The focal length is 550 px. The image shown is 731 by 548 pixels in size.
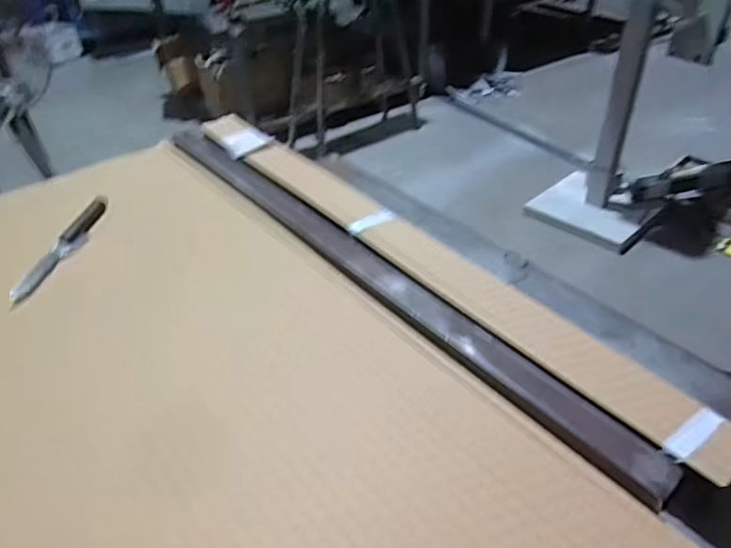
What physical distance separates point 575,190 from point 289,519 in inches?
85.65

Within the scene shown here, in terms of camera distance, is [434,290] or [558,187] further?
[558,187]

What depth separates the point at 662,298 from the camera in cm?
209.1

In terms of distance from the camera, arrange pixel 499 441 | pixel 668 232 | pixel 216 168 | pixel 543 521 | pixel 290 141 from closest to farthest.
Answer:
pixel 543 521
pixel 499 441
pixel 216 168
pixel 668 232
pixel 290 141

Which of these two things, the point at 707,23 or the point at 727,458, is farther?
the point at 707,23

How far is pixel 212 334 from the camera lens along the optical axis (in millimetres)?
645

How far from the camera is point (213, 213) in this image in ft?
2.748

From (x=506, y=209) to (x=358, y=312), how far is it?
1.918 meters

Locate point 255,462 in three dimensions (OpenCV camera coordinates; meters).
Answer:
(-0.100, 0.171, 0.499)

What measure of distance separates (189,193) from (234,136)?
25.0 cm

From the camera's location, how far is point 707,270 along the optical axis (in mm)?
1999

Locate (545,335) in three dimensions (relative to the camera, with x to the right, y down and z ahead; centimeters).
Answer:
(20.0, 6.8, 61.1)

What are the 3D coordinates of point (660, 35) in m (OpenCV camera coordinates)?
(1.015, -0.824, 1.894)

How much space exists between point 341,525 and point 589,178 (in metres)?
2.268

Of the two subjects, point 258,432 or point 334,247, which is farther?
point 334,247

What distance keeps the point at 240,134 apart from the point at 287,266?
1.572 feet

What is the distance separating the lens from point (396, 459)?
0.498 metres

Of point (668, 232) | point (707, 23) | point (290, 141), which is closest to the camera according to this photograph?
point (707, 23)

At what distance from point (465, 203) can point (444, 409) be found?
6.798ft

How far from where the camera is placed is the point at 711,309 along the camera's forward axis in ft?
6.448

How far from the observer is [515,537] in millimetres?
434

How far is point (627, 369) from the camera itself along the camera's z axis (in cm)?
57.6

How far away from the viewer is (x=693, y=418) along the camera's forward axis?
51.7 cm
